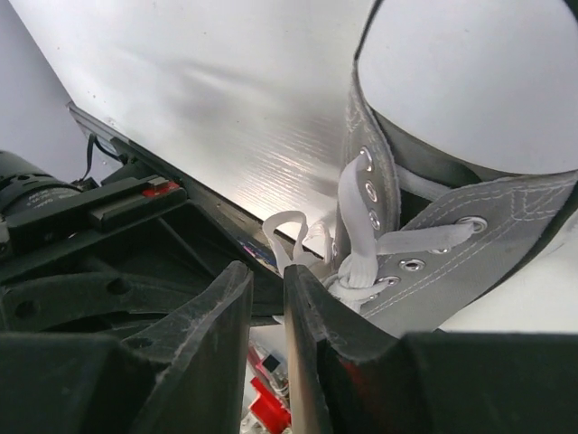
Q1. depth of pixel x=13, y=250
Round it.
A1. approximately 0.15 m

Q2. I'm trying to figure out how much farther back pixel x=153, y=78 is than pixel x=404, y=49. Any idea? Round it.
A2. approximately 0.24 m

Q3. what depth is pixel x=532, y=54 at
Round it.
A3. approximately 0.09 m

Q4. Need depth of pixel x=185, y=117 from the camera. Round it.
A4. approximately 0.35 m

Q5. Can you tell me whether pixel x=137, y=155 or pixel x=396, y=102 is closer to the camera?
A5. pixel x=396, y=102

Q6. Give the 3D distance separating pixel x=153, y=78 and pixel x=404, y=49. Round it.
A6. approximately 0.30 m

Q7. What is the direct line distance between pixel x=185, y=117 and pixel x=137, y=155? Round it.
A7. approximately 0.23 m

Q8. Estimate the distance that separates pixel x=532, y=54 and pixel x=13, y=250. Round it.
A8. approximately 0.18 m

